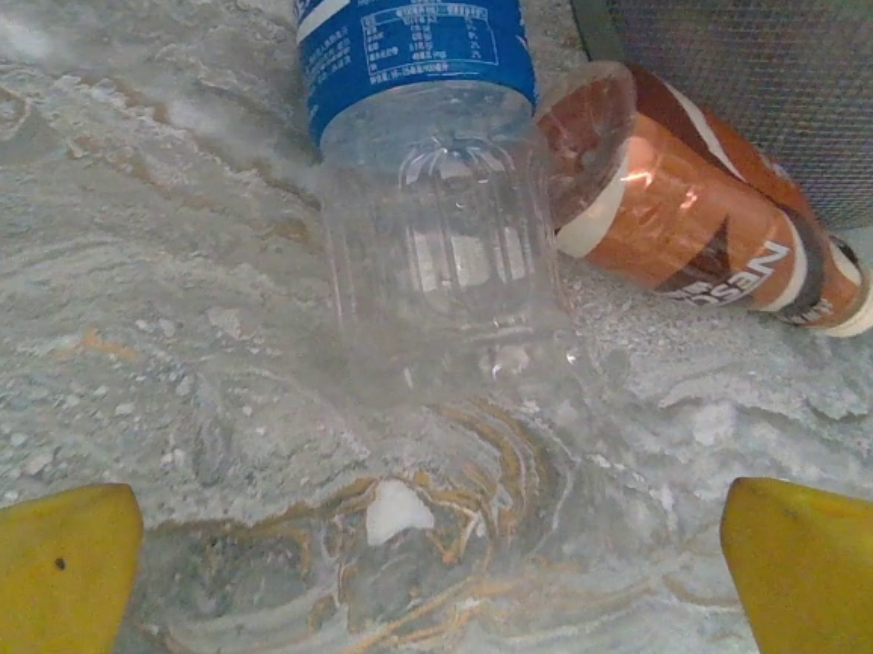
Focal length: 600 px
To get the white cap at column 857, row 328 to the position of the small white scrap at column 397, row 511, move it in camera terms 7.2in left, 2.0in down and 2.3in back.
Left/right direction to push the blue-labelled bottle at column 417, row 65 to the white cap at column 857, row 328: right.
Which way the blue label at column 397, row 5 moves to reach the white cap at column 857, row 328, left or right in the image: right.
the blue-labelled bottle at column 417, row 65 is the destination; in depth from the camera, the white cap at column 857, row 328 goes closer
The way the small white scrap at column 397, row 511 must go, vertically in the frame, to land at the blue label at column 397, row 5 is up.
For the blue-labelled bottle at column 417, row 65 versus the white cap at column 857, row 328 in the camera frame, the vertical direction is up.
